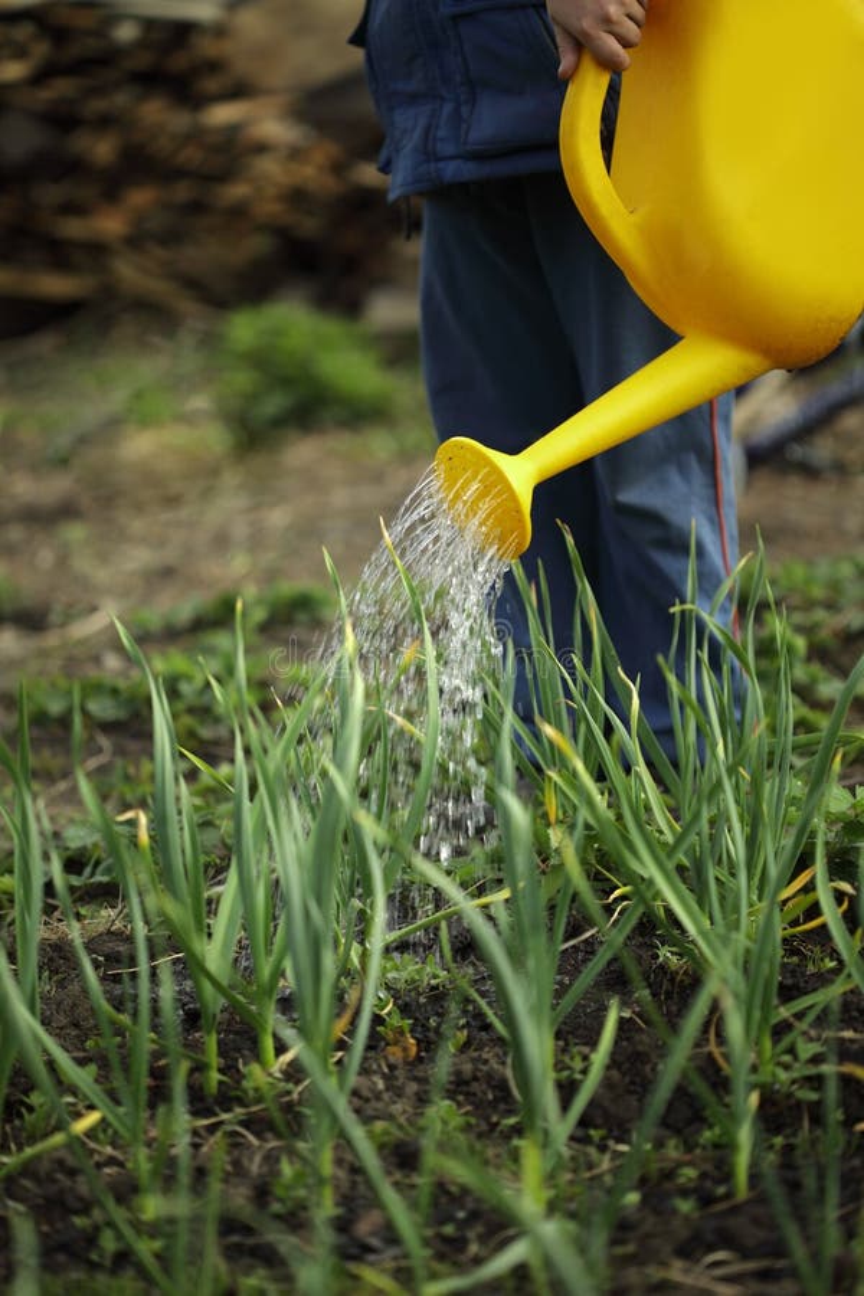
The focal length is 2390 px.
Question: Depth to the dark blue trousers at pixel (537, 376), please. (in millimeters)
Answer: 2022 mm.

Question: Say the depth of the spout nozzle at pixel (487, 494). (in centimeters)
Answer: 160.0 cm.

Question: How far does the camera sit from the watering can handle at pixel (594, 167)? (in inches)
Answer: 63.9 in.

